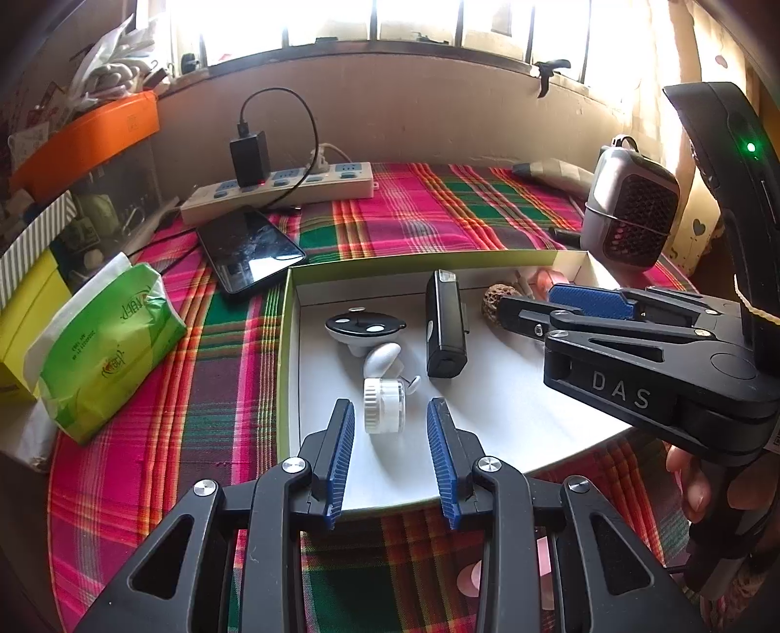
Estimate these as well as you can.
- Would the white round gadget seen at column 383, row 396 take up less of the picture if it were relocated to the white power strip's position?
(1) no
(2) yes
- 2
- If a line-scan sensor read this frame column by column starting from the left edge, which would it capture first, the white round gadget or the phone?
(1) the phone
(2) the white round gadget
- 1
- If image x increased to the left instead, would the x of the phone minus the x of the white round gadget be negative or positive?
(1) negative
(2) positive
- 2
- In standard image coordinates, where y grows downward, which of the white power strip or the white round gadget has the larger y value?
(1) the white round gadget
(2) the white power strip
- 1
